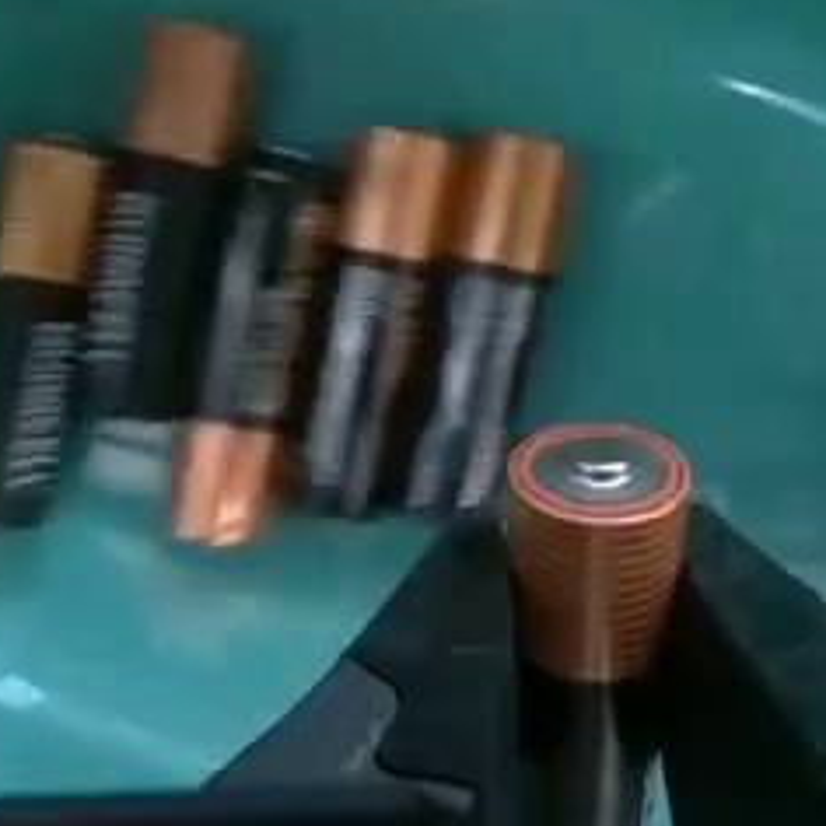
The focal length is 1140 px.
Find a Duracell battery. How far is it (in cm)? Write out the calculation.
Location: (26, 299)
Opposite edges: (3, 522), (49, 140)
Size in pixels = √((49 - 3)² + (522 - 140)²) = 385 px
Real size ≈ 4.9 cm
Distance from the camera = focal length · real size / size in pixels = 1140 · 4.9 / 385 = 14.5 cm
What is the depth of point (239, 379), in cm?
14.2
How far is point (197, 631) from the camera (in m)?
0.15
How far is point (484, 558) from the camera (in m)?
0.09
